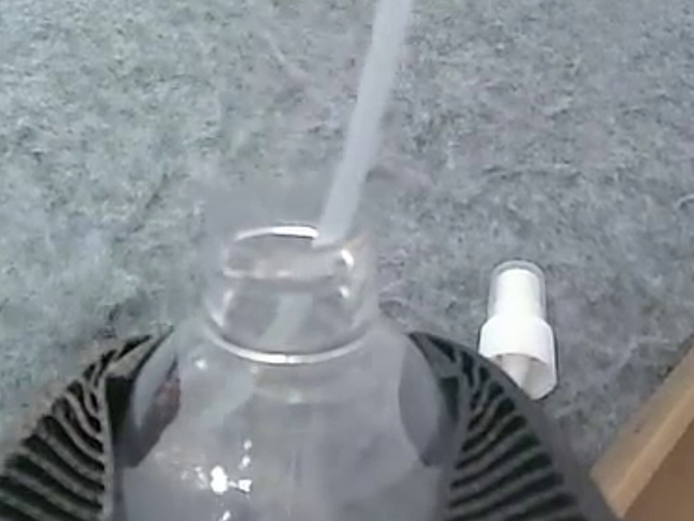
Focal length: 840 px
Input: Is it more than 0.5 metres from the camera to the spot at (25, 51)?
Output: no
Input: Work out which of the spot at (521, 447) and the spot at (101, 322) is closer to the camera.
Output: the spot at (521, 447)
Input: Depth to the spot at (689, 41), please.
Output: 0.371 metres
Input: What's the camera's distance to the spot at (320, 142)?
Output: 0.319 metres
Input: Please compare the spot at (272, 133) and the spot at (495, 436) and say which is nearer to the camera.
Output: the spot at (495, 436)
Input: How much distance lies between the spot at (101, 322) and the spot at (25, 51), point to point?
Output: 0.121 metres
